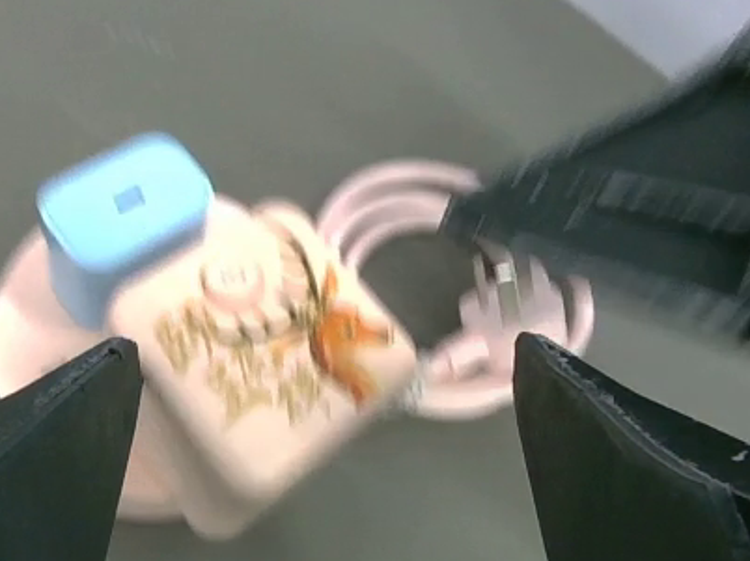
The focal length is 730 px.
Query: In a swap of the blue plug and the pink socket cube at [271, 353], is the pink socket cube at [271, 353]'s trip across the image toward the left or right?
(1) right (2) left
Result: (2)
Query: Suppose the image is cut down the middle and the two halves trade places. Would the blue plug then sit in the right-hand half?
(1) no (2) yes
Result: (2)
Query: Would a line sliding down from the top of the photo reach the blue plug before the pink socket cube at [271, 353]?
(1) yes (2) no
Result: (1)
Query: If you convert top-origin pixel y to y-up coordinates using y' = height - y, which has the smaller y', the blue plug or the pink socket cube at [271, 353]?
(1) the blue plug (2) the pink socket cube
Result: (2)
